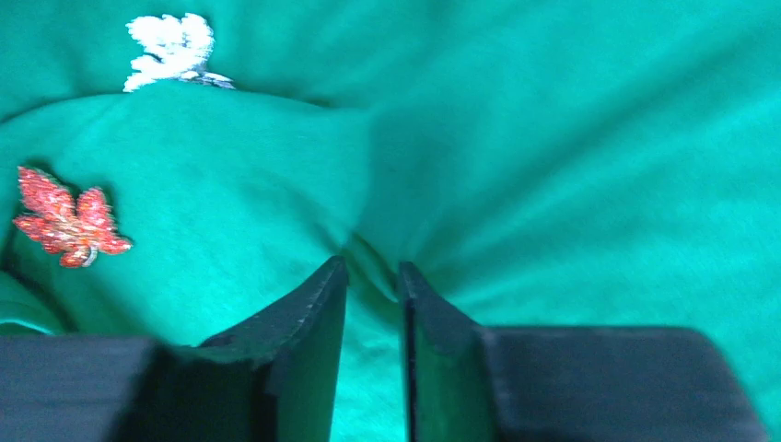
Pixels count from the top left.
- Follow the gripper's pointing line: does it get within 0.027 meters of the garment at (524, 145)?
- No
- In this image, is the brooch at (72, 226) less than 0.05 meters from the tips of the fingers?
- No
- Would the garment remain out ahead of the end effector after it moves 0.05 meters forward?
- No
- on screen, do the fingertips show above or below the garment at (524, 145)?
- Below
